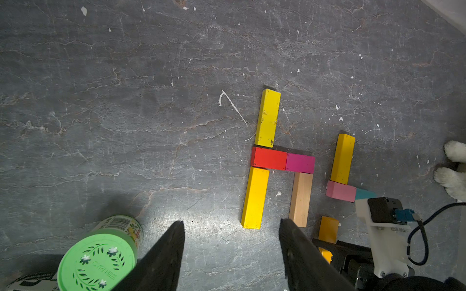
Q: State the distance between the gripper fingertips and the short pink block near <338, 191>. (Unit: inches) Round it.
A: 12 in
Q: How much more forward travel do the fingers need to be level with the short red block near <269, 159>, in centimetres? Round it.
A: 16 cm
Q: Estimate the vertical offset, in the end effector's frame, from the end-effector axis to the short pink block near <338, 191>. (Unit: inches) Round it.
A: 5 in down
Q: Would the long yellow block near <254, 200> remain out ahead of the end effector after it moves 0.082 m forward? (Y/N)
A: Y
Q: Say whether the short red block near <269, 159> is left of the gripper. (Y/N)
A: N
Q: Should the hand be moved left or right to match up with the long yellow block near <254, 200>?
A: right
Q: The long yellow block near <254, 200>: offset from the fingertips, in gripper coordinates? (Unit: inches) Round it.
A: 1 in right, 4 in down, 5 in forward
